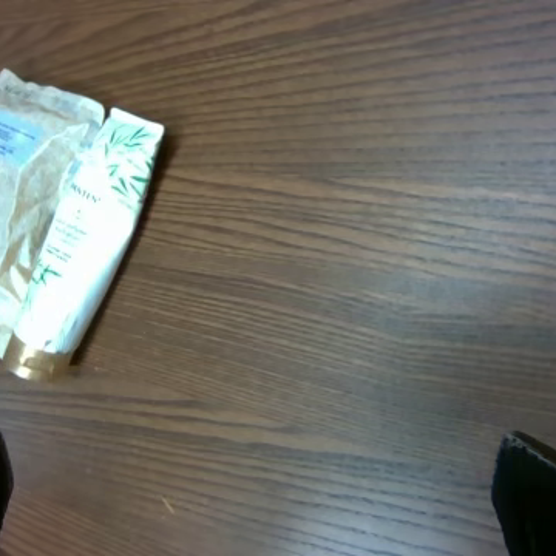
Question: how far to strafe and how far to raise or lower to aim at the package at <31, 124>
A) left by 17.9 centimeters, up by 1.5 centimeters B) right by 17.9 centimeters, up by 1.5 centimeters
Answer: A)

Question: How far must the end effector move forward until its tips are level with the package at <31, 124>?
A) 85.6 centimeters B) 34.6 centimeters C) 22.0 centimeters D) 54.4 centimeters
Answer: B)

